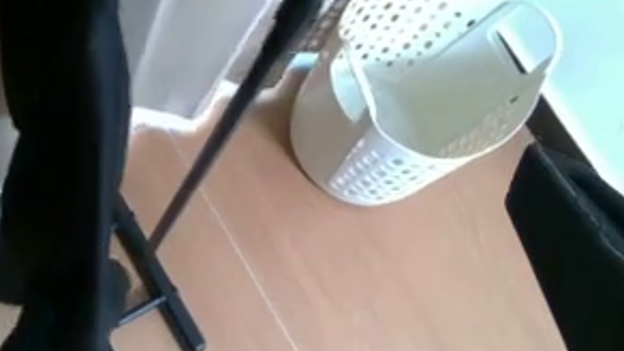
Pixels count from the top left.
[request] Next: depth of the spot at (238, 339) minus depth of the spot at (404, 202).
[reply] approx. -0.8 ft
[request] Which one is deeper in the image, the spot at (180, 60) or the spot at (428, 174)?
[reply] the spot at (428, 174)
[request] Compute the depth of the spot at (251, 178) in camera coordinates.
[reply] approx. 4.6 ft
